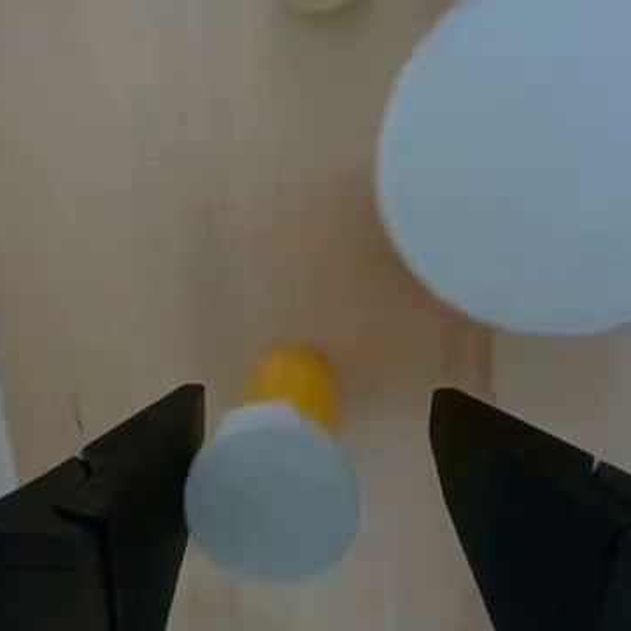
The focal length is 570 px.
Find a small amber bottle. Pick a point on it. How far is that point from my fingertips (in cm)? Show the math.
Where the fingertips would meet: pixel (328, 421), depth ≈ 11.0 cm
Small amber bottle: pixel (272, 482), depth ≈ 8.8 cm
Ahead = object depth - fingertip depth = 8.8 - 11.0 = -2.2 cm
Right of the fingertips ≈ -1.1 cm
Down from the fingertips ≈ 0.6 cm
Total distance = √(ahead² + right² + down²) = √((-2.2)² + (-1.1)² + 0.6²) = 2.5 cm
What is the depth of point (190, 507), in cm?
8.9
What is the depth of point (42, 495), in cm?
6.5
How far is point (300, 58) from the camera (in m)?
0.14
